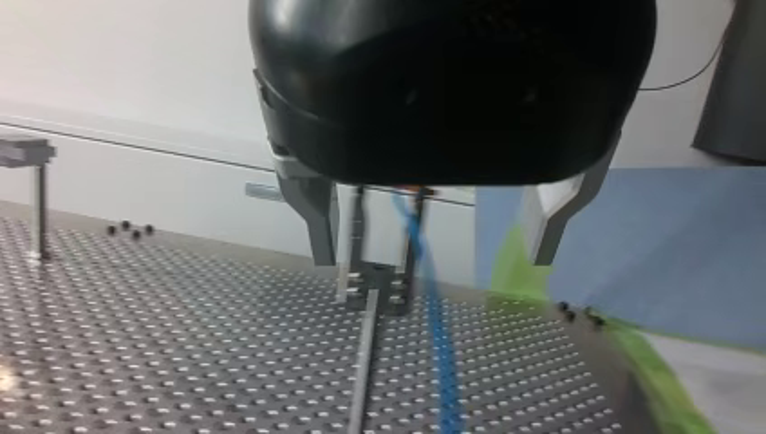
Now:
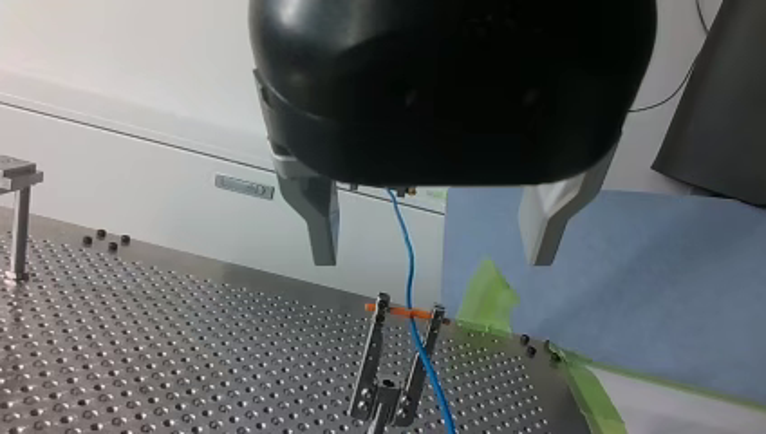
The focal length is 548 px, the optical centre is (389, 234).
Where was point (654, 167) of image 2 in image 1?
[695, 145]
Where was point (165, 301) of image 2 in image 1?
[184, 275]
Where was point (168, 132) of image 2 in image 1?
[197, 146]
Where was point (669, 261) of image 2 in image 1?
[718, 231]
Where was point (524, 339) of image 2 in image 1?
[563, 305]
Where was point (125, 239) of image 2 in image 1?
[149, 228]
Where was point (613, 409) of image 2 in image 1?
[663, 364]
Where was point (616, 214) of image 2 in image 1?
[657, 190]
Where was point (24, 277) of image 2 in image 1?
[46, 256]
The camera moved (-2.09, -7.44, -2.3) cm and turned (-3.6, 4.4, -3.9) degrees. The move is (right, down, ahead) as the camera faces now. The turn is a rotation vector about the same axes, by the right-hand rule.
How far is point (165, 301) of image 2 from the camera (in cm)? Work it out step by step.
In image 1: (184, 275)
Lens distortion: small
Corrected for the turn = (184, 275) rotated by (3.6, -4.4, 3.9) degrees = (134, 225)
Parallax in y = 225 - 301 = -76 px
Pixels from centre = 225 - 234 = -9 px
Depth = (focal length * move down - pixels from centre * move ahead) / parallax = (548 * (-7.44) - (-9) * (-2.3)) / (-76) = (-4077.12 - 20.7) / (-76) = -4097.82 / (-76) = 53.9 cm
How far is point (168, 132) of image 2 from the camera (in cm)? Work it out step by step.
In image 1: (197, 146)
Lens distortion: small
Corrected for the turn = (197, 146) rotated by (3.6, -4.4, 3.9) degrees = (153, 92)
Parallax in y = 92 - 132 = -40 px
Pixels from centre = 92 - 234 = -142 px
Depth = (focal length * move down - pixels from centre * move ahead) / parallax = (548 * (-7.44) - (-142) * (-2.3)) / (-40) = (-4077.12 - 326.6) / (-40) = -4403.72 / (-40) = 110.1 cm
